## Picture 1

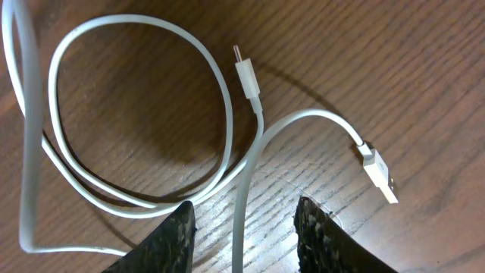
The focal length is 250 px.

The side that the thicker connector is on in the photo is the right.
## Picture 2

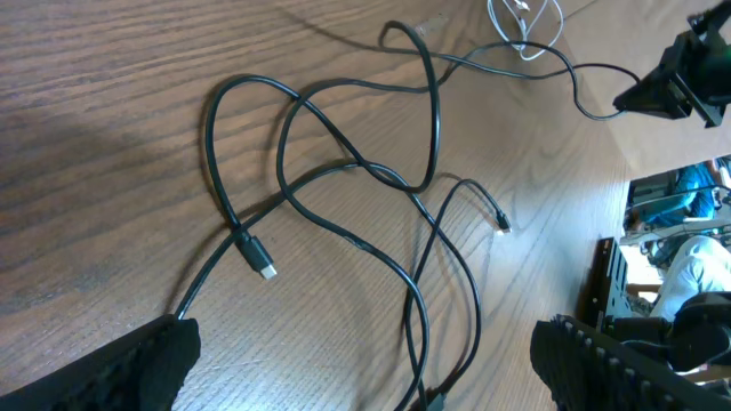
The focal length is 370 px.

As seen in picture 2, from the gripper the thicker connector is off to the left.
